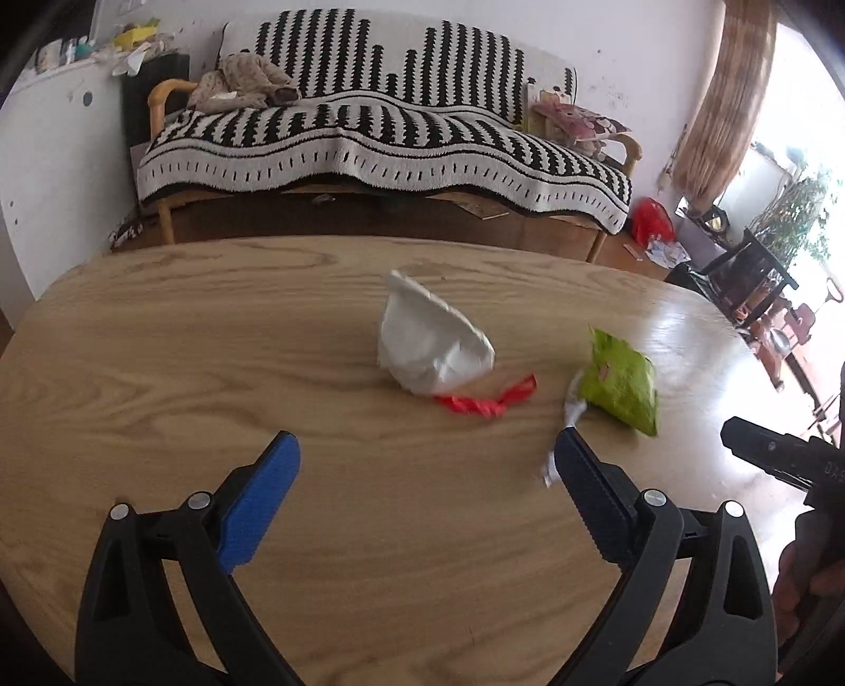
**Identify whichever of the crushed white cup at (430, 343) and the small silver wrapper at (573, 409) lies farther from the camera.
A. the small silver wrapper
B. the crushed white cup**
A

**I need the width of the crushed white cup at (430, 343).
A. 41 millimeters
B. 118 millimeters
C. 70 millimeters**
C

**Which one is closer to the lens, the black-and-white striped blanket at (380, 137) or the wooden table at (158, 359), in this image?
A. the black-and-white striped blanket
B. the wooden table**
B

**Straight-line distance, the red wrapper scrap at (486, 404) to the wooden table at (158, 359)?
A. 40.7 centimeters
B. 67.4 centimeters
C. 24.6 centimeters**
C

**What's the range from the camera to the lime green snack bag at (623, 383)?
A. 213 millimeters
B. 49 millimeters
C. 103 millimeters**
A

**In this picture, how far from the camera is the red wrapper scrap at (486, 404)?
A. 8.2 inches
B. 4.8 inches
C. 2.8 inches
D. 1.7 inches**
A

